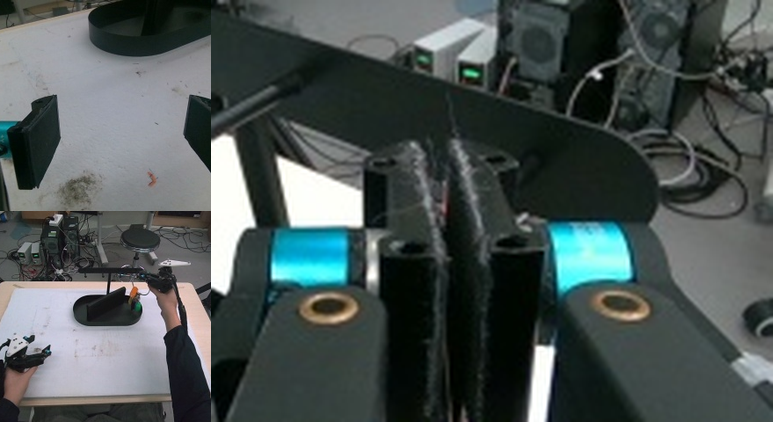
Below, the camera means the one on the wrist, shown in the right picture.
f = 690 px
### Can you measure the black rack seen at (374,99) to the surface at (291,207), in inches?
~12.0 inches

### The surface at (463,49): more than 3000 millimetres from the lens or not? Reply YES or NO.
NO

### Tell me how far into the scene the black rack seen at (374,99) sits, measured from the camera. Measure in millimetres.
~156 millimetres

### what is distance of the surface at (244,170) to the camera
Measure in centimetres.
~20.7 centimetres

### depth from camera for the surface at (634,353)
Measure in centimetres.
~6.9 centimetres

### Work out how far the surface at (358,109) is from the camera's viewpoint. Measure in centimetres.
~16.0 centimetres

